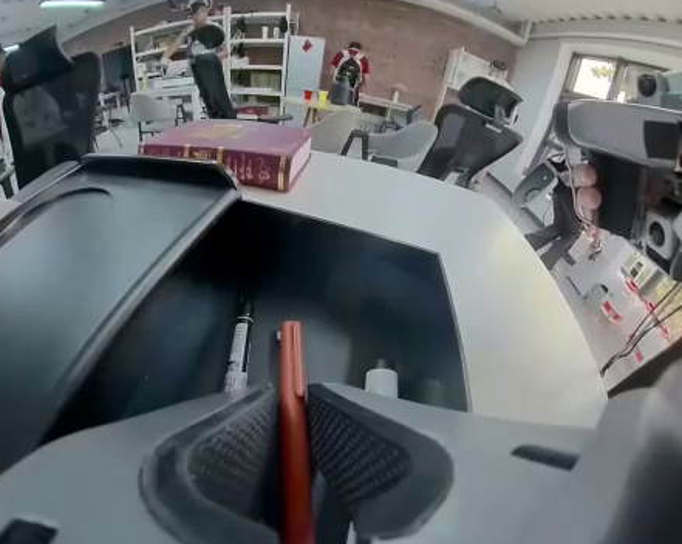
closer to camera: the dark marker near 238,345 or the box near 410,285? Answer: the dark marker
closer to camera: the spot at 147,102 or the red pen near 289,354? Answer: the red pen near 289,354
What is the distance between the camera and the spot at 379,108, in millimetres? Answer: approximately 3634 millimetres
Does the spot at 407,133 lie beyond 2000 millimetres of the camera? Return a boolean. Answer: false
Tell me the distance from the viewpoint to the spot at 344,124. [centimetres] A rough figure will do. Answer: approximately 115 centimetres
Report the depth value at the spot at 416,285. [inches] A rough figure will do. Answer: approximately 5 inches
